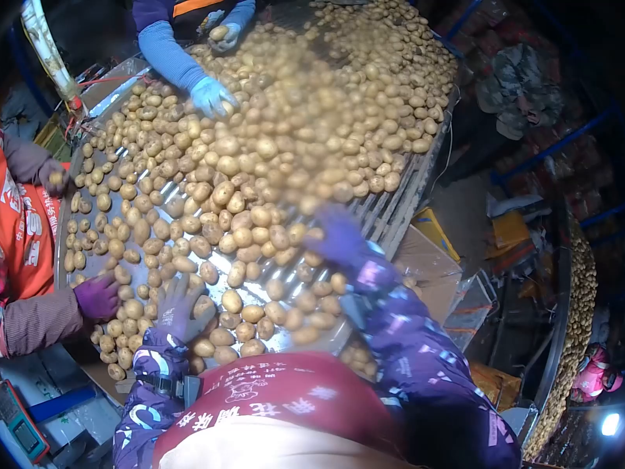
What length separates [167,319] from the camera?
371mm

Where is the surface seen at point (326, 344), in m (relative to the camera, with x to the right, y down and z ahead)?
(0.030, 0.234, 0.475)

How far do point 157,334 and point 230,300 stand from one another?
6.98 inches

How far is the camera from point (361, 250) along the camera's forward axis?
0.418m

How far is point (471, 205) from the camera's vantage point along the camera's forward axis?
151.6cm

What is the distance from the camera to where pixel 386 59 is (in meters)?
0.655

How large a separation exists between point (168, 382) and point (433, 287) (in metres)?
0.755

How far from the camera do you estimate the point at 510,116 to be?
36.24 inches

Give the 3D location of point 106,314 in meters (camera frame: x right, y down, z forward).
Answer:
(-0.440, 0.169, 0.352)

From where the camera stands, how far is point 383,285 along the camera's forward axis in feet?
1.262

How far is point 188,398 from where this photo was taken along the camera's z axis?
29.6 centimetres

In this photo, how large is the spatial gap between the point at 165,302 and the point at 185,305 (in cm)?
4.9

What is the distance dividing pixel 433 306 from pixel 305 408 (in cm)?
67.0

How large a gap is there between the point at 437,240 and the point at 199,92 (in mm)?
841

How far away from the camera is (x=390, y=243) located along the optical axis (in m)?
0.582

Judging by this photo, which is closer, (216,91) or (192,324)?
(192,324)

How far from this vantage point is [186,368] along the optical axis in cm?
33.5

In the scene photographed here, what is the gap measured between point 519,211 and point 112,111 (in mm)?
2935

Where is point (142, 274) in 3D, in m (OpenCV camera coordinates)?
(-0.407, 0.094, 0.465)
